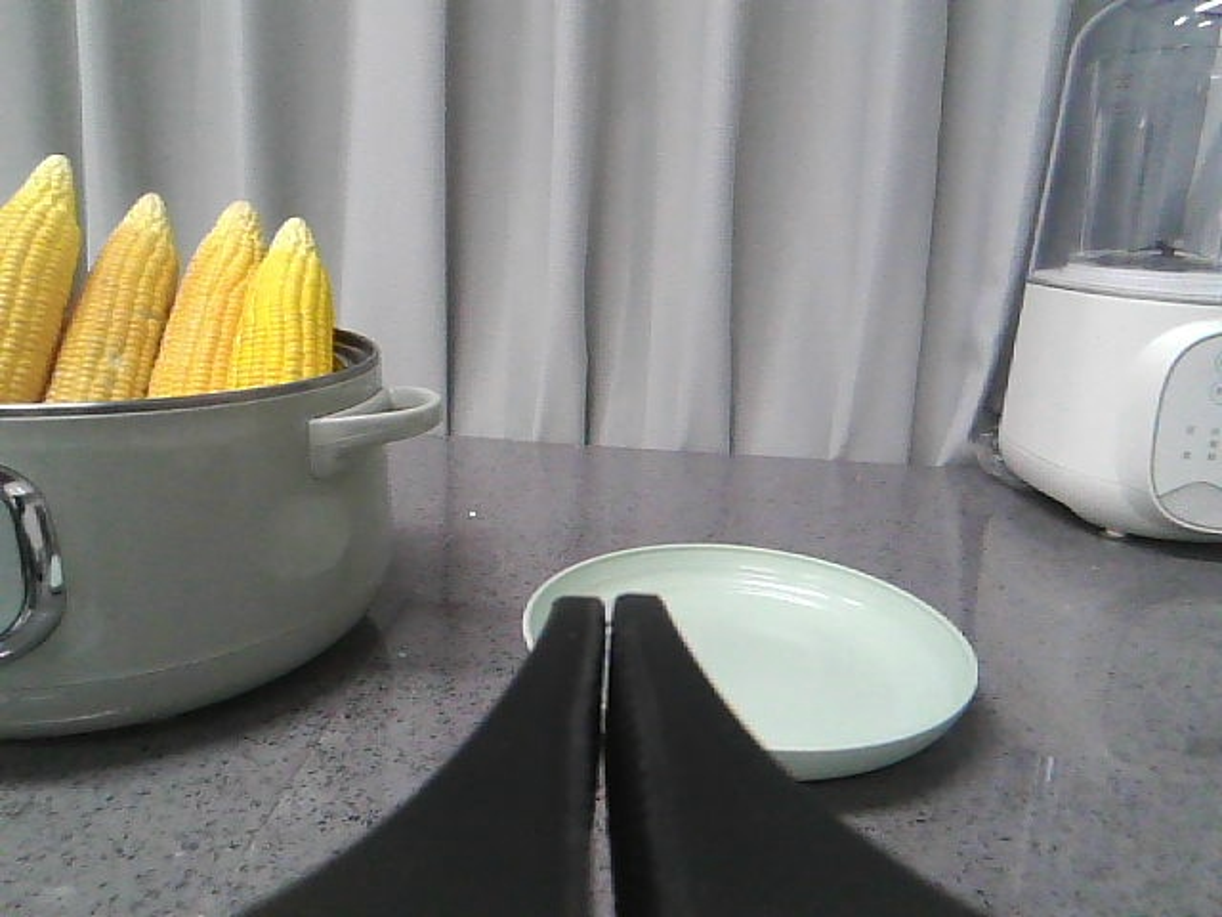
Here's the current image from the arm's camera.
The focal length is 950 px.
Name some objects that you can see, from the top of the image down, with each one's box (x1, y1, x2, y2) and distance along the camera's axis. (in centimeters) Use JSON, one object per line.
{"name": "white blender", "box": [999, 0, 1222, 541], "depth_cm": 62.5}
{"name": "yellow corn cob", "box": [0, 155, 80, 401], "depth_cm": 45.5}
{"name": "yellow corn cob", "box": [46, 193, 178, 401], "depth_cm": 46.8}
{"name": "yellow corn cob", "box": [147, 201, 265, 397], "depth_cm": 47.6}
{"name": "yellow corn cob", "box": [229, 218, 334, 388], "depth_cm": 44.9}
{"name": "gray metal pot", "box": [0, 332, 441, 737], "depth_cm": 33.8}
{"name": "light green plate", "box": [523, 544, 978, 779], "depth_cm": 43.7}

